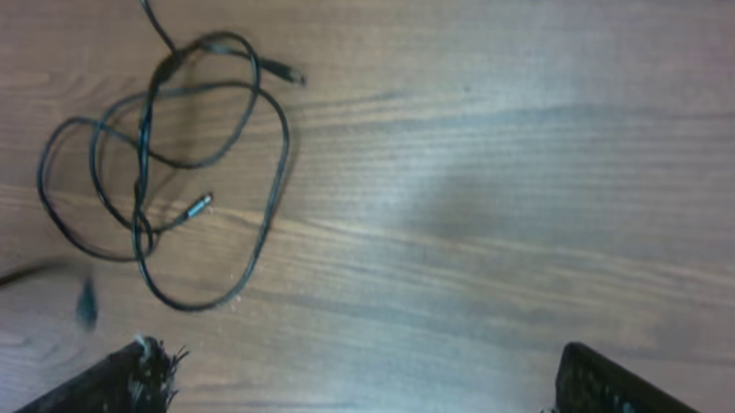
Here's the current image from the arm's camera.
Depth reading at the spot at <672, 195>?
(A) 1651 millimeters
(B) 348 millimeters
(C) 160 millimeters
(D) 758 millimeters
B
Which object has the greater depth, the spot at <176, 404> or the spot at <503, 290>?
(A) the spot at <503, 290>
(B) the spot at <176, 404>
B
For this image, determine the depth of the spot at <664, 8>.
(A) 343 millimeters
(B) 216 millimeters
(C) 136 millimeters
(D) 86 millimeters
A
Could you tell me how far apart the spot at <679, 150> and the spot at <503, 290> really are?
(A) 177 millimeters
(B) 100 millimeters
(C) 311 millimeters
A
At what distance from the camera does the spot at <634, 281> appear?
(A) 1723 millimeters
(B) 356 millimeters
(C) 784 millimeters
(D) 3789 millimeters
B
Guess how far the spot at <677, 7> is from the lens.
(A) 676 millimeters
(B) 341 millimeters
B
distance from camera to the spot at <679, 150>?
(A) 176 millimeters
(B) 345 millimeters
B
